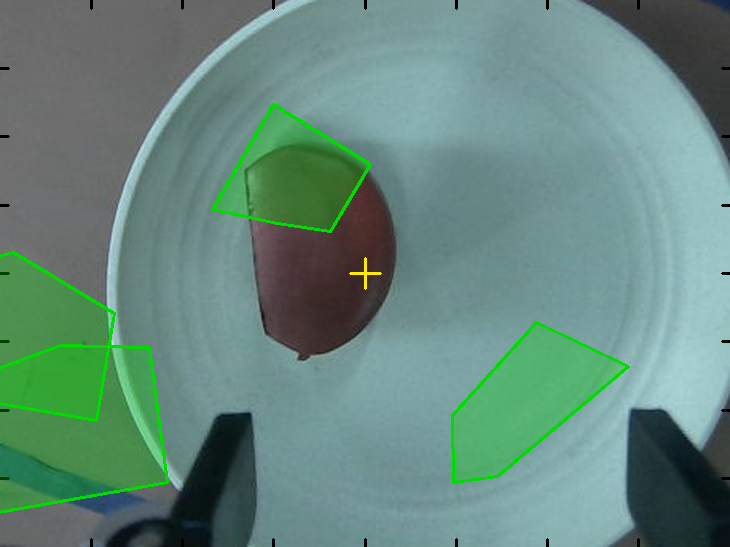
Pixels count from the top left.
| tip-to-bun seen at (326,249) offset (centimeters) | left: 2.9, up: 2.8, forward: 6.5 |
